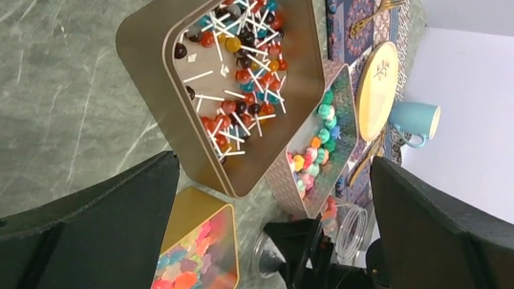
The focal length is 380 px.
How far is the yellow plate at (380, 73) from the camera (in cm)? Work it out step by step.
True size: about 20.3 cm
Edges: (366, 141), (386, 42)
Size in the image = sqrt((386 - 366)^2 + (141 - 42)^2) = 101 px
Distance from the camera = focal length * true size / size in the image = 380 * 20.3 / 101 = 76.4 cm
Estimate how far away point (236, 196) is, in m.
0.35
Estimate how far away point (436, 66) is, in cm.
101.6
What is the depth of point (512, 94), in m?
0.92
